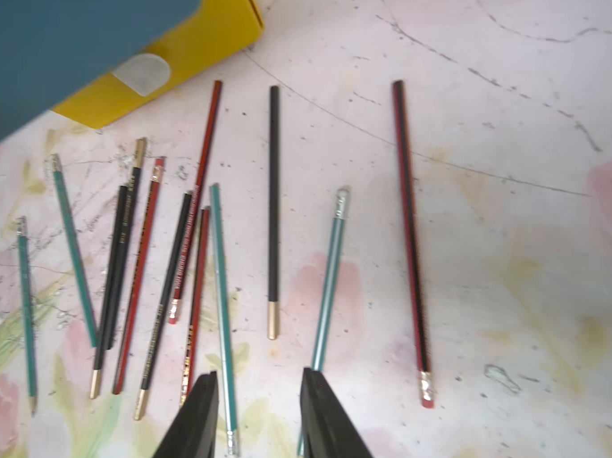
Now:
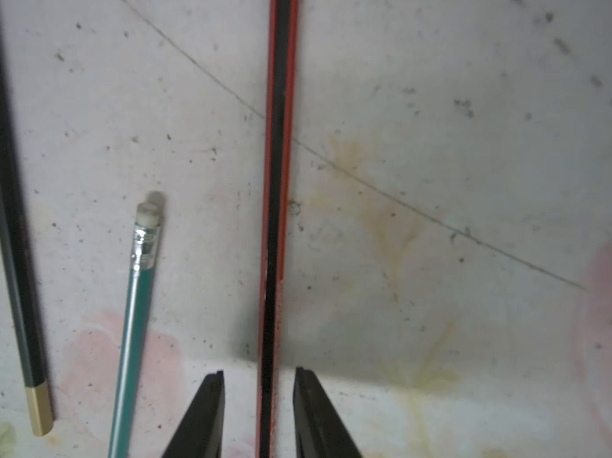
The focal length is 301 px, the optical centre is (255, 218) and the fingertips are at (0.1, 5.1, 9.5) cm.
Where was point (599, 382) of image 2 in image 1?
out of view
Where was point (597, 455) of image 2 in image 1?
out of view
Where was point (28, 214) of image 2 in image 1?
[279, 205]
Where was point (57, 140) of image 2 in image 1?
[298, 171]
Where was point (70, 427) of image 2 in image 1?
[286, 340]
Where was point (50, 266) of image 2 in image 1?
[287, 232]
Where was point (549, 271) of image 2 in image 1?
[565, 190]
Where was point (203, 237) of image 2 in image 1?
[370, 204]
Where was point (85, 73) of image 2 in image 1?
[313, 142]
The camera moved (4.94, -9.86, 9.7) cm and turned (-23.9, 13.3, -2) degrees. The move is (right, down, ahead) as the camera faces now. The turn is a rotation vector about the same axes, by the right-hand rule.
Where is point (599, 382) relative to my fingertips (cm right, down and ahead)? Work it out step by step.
Same point in image 1: out of view, so can't triangulate
Depth ≈ 9.4 cm
Right of the camera ≈ 10.8 cm
Down from the camera ≈ 4.8 cm
From the fingertips = (right, down, depth) - fingertips = (10.8, 4.8, 9.4) - (0.1, 5.1, 9.5) = (10.7, -0.3, -0.1) cm
If I closed now, would that point be between the fingertips? no
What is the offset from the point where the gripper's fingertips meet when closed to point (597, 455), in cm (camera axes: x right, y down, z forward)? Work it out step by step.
Same point in image 1: out of view, so can't triangulate
Depth ≈ 10.1 cm
Right of the camera ≈ 11.5 cm
Down from the camera ≈ 7.5 cm
From the fingertips = (right, down, depth) - fingertips = (11.5, 7.5, 10.1) - (0.1, 5.1, 9.5) = (11.4, 2.4, 0.6) cm
If I closed now, would that point be between the fingertips? no
